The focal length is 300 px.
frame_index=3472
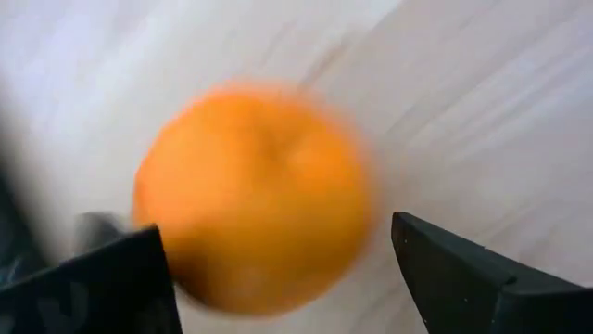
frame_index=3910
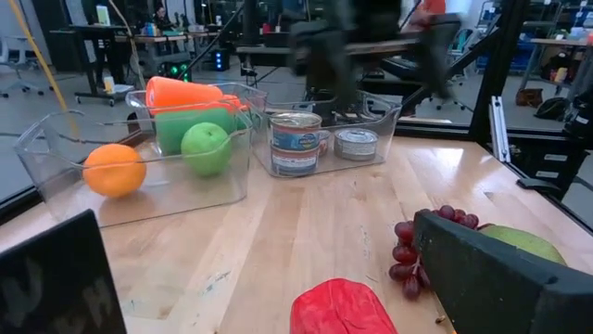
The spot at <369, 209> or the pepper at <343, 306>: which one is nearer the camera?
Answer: the pepper at <343, 306>
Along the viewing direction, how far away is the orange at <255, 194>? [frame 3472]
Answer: around 9 centimetres
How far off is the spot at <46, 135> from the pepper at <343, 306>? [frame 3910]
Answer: around 43 centimetres
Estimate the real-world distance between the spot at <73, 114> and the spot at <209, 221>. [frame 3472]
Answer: around 17 centimetres
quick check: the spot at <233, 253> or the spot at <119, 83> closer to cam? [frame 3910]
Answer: the spot at <233, 253>
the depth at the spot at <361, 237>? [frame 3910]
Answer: around 36 centimetres
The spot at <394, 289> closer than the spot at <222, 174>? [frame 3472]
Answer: no
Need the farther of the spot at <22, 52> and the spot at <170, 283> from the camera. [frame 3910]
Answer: the spot at <22, 52>
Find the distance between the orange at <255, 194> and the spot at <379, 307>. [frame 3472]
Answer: around 8 centimetres
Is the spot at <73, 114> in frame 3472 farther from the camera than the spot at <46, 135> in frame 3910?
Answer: no
